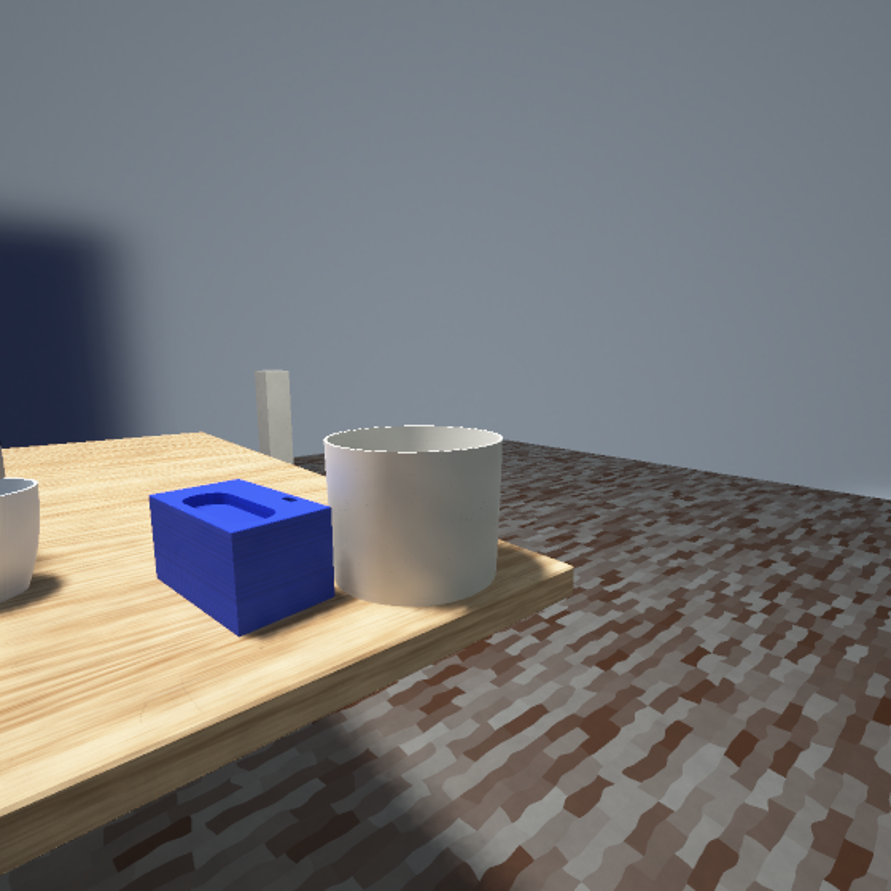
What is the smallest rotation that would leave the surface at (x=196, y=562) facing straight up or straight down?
~90°.
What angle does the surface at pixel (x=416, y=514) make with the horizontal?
~88°.
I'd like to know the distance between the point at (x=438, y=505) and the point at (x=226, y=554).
~5.8 inches.
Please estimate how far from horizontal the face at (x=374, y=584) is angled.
~88°.
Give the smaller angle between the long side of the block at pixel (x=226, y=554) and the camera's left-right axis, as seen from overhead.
~41°.
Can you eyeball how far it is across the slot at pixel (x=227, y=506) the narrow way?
~1.5 inches.
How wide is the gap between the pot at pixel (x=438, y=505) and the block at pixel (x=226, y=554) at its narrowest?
~0.3 inches.
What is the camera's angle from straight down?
~81°.
